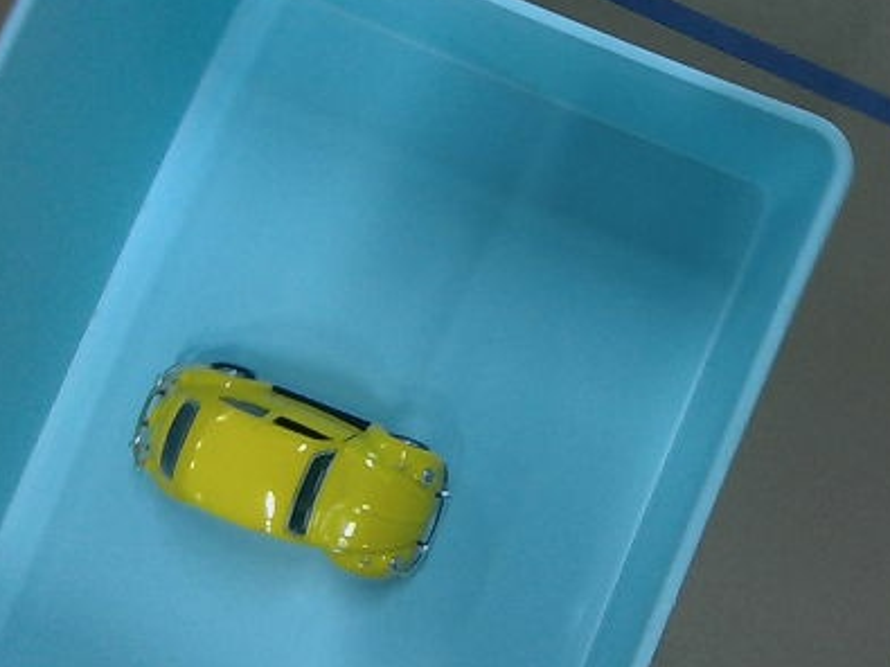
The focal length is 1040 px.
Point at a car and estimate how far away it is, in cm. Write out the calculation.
Pixel: (264, 458)
Edges: (145, 406), (434, 527)
Size in pixels = √((434 − 145)² + (527 − 406)²) = 313 px
Physical size ≈ 11.3 cm
Distance = focal length × physical size ÷ size in pixels = 1040 × 11.3 ÷ 313 = 37.5 cm
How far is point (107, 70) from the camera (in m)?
0.35
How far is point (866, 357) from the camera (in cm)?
38.6
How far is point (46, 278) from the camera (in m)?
0.36
